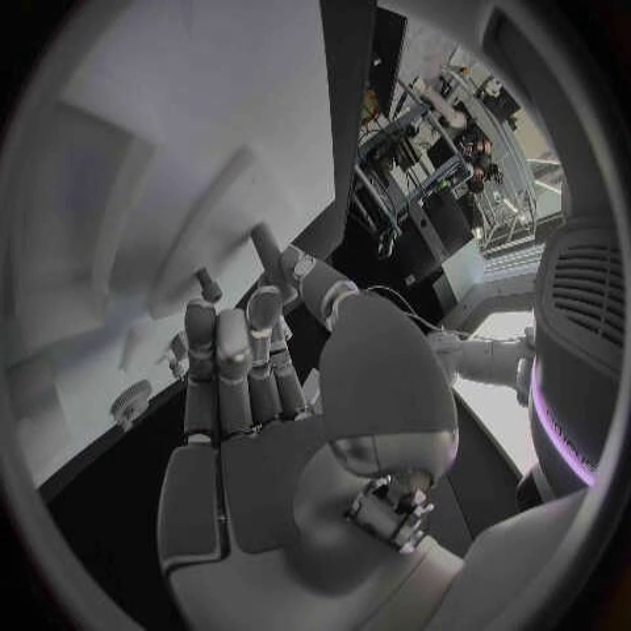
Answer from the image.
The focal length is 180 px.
Query: camera-to-spot at <331, 154> minus camera-to-spot at <193, 268>?
A) 4 centimetres B) 2 centimetres C) 1 centimetre
Result: B
Query: distance camera the spot at <366, 150>
A) 76 centimetres B) 43 centimetres
Result: A
Query: How long would a straight line from the spot at <435, 238> to the spot at <262, 207> be?
A) 110 centimetres B) 68 centimetres
Result: A
Query: Quick one: depth of the spot at <171, 333>?
A) 14 centimetres B) 6 centimetres
Result: A
